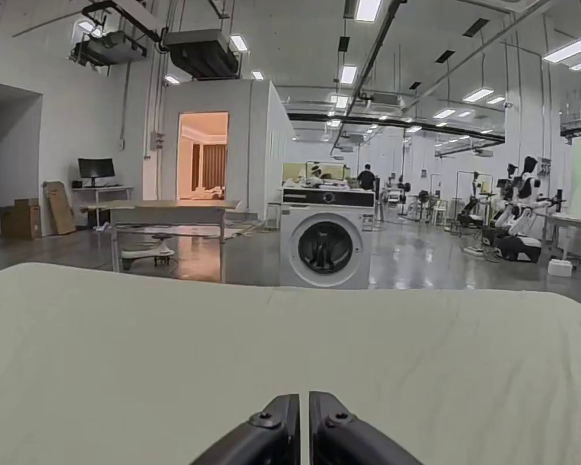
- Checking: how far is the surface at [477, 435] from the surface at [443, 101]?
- Around 913.4 cm.
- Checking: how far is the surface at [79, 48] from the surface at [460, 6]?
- Around 773.8 cm.
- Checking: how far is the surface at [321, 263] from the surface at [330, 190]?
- Around 53.8 cm.
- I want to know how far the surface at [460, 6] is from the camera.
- The camera is 564.7 cm from the surface at [460, 6].
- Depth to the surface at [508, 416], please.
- Roughly 35.7 cm.
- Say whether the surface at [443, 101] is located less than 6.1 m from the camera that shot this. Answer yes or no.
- No
